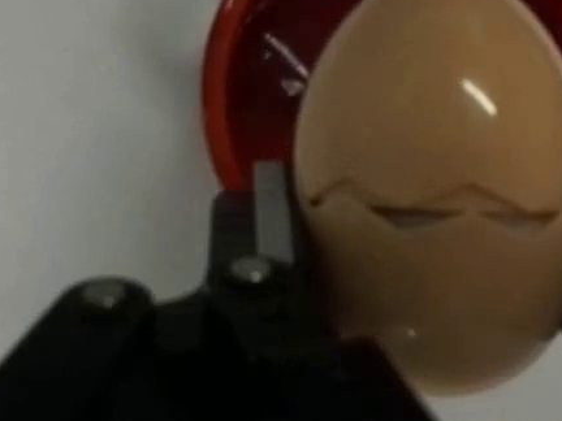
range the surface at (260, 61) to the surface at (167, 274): 71 mm
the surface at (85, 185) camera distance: 277 mm
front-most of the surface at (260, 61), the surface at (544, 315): the surface at (544, 315)
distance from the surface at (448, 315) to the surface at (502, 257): 12 mm
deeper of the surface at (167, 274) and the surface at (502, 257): the surface at (167, 274)
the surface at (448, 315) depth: 141 mm
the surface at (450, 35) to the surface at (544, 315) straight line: 44 mm
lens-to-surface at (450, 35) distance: 141 mm
